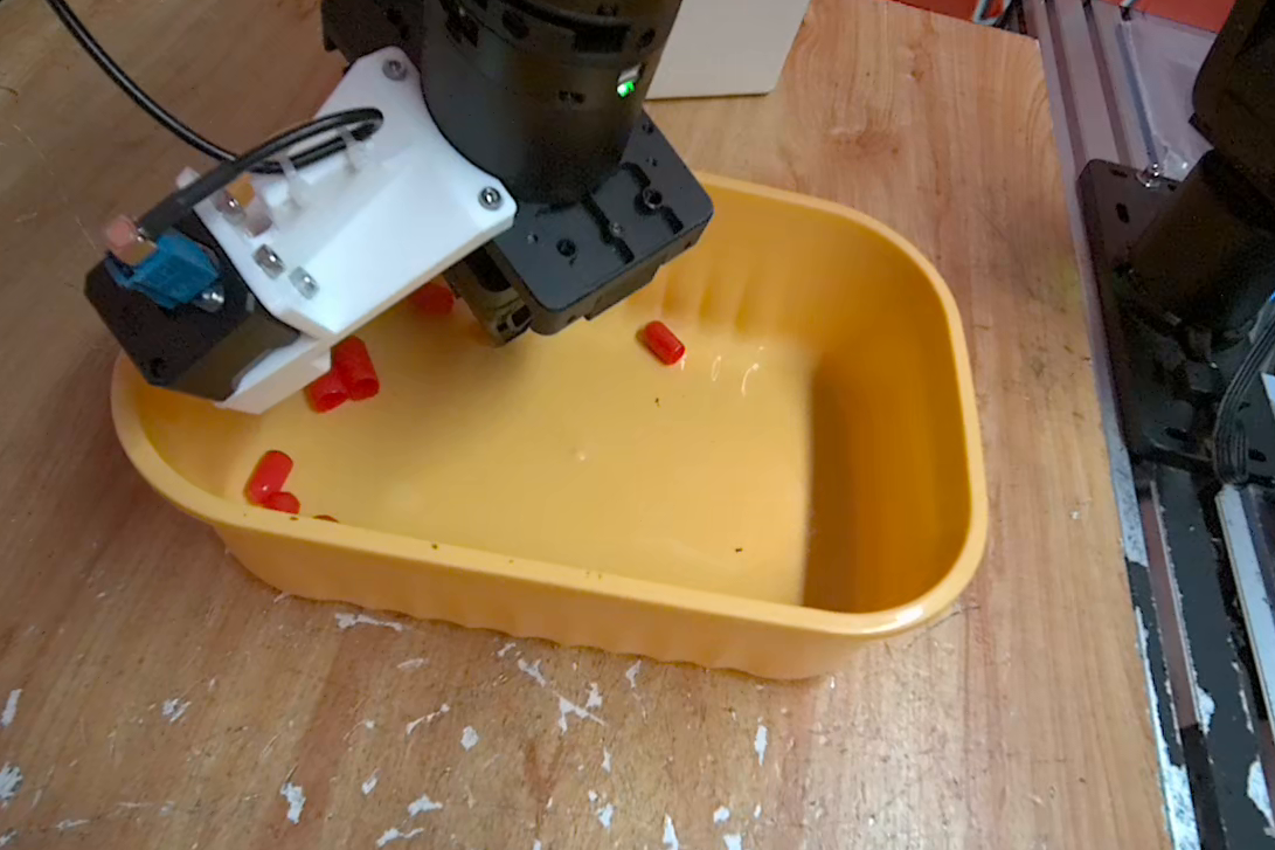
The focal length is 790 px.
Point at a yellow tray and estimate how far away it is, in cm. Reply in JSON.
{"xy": [733, 512], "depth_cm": 29.2}
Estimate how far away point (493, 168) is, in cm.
20.2
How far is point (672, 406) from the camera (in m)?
0.31
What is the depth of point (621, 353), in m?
0.32
